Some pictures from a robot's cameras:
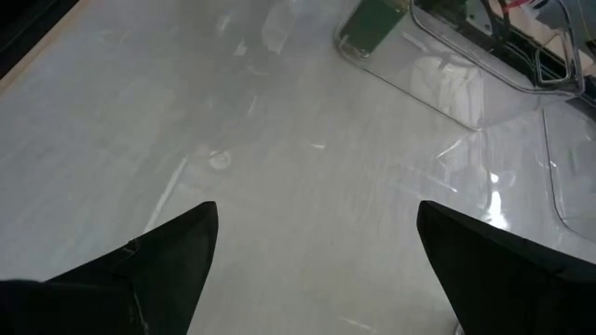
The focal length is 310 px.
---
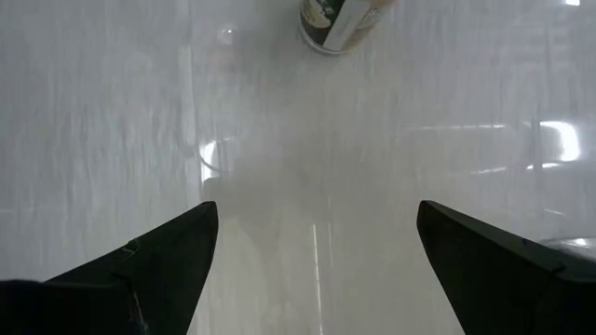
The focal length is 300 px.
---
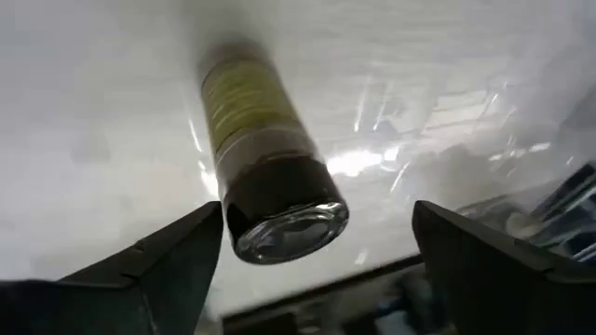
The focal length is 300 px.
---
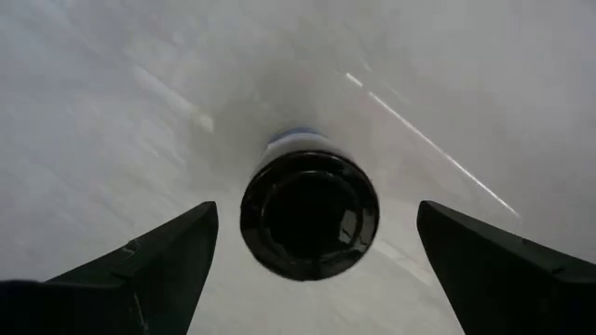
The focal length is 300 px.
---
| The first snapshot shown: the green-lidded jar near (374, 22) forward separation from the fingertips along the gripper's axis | 23.9 cm |
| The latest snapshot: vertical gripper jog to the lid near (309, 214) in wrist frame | up: 0.9 cm |
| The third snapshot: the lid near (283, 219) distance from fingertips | 2.0 cm |
